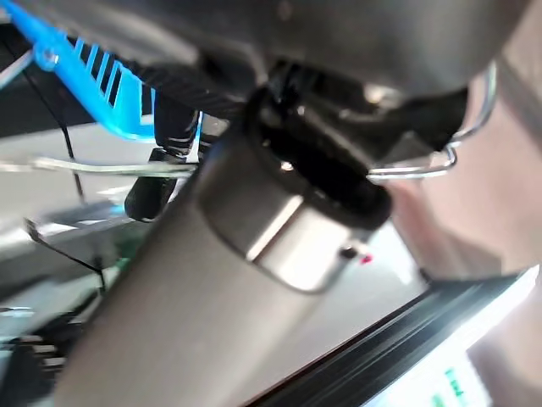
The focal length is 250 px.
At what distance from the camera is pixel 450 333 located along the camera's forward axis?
39.7 cm

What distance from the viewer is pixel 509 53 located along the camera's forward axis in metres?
0.565

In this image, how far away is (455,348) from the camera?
390mm

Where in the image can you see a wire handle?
[440, 169]

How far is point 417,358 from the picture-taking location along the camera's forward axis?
1.223ft

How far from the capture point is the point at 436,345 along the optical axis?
15.12 inches
